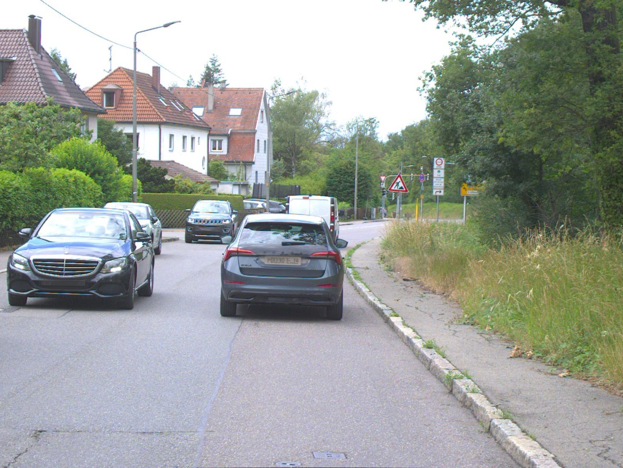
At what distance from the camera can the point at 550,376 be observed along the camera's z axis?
40.5 feet

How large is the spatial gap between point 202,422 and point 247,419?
425 mm

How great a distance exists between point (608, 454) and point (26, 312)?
37.5 ft

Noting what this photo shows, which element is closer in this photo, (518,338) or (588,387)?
(588,387)

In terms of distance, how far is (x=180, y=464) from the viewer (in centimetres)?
811

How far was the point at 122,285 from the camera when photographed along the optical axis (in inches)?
741

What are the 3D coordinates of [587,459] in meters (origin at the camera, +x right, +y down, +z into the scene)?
(1.65, 1.34, 8.00)

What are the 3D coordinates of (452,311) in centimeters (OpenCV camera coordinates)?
(211, 114, 2000)

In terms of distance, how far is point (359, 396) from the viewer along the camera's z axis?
36.6 ft

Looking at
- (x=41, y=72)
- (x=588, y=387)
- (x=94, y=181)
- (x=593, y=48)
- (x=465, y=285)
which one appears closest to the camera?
(x=588, y=387)

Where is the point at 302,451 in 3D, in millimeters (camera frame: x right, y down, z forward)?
(-58, 1385, 8568)

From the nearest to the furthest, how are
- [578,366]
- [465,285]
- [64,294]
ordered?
[578,366] → [64,294] → [465,285]

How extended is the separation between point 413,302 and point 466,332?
5385 mm

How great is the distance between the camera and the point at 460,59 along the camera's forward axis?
191 feet

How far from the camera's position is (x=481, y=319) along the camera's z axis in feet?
57.4

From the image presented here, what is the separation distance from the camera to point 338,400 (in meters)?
10.9

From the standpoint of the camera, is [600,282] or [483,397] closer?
[483,397]

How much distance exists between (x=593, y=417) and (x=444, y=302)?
1201 cm

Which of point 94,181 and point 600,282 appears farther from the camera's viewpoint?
point 94,181

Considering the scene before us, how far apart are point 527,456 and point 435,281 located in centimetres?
1834

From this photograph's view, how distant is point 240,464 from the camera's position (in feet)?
26.7

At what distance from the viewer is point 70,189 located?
3995cm

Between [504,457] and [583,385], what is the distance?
127 inches
